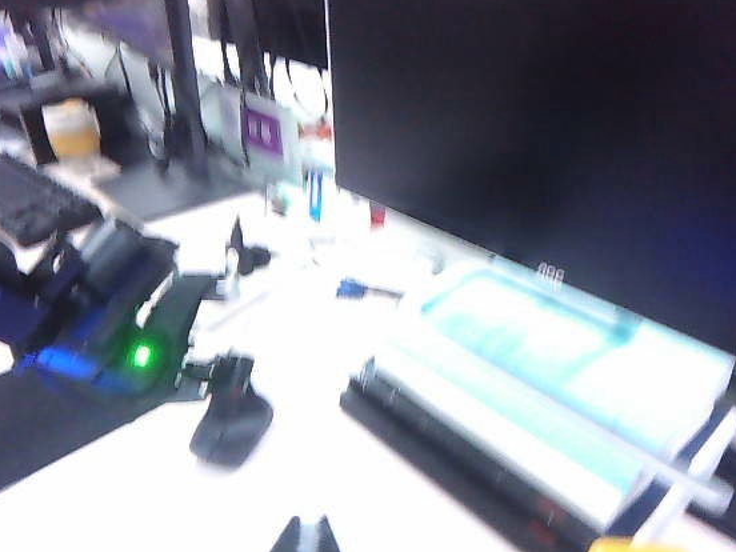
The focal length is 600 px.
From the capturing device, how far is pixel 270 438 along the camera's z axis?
595mm

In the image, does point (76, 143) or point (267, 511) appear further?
point (76, 143)

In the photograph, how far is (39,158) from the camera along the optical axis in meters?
1.156

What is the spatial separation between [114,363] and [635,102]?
399mm

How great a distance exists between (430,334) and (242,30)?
68.1 centimetres

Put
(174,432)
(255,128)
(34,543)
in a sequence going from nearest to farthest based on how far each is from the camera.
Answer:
1. (34,543)
2. (174,432)
3. (255,128)

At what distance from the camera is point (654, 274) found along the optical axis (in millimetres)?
425

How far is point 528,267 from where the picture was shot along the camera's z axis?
0.508 m

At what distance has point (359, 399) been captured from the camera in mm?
597

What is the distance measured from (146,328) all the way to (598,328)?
0.402m

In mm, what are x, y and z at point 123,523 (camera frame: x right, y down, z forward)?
(-209, 212, 515)

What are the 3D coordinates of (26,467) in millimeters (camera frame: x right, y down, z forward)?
(-321, 180, 566)

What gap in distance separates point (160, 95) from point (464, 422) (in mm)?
864

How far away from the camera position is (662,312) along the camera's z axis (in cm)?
43.2

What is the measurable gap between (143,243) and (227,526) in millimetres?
251

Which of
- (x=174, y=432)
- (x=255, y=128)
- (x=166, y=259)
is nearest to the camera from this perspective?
(x=166, y=259)

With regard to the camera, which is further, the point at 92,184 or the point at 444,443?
the point at 92,184

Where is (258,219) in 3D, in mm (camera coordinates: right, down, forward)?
(-181, -93, 999)

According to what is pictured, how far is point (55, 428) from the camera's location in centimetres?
60.7

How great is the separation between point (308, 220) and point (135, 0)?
396 millimetres

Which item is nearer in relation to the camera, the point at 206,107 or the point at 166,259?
the point at 166,259

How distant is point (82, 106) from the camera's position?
1.162 metres

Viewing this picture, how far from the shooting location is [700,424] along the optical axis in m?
0.516
